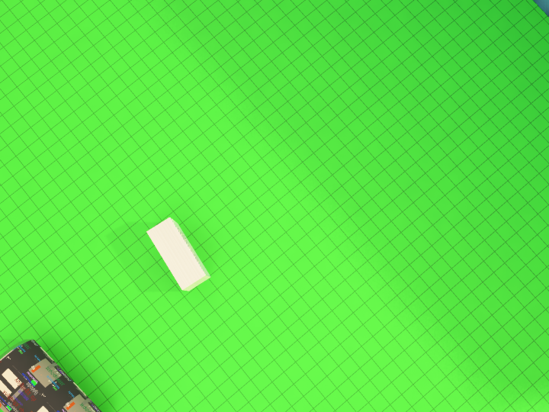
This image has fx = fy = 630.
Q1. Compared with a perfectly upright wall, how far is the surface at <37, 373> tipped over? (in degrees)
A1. approximately 47°

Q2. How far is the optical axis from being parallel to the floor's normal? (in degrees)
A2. approximately 9°

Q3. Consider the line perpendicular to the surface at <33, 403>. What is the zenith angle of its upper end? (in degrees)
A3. approximately 5°

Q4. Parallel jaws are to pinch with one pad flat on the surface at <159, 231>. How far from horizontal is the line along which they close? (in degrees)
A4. approximately 90°

